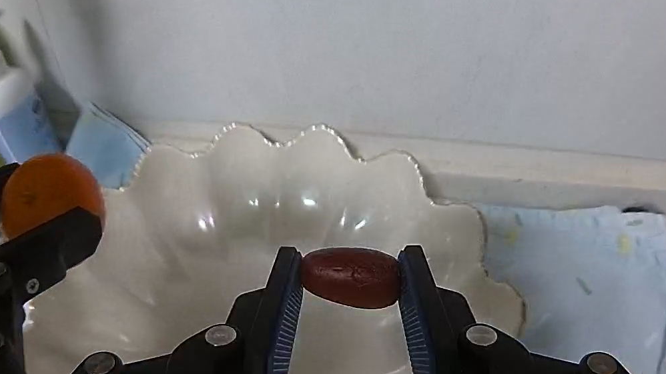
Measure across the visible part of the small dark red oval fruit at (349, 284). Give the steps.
Physical size ≈ 1.7 cm
Endpoints: (347, 306), (354, 248)
Apparent size = √((354 − 347)² + (306 − 248)²) = 58 px
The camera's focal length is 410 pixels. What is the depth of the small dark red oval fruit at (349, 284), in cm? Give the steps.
Depth = focal length × physical size / apparent size = 410 × 1.7 / 58 = 12.0 cm
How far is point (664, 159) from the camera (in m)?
0.28
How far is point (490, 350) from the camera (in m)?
0.07
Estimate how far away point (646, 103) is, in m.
0.25
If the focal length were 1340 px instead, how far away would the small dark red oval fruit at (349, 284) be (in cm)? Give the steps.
Depth = focal length × physical size / apparent size = 1340 × 1.7 / 58 = 39.3 cm
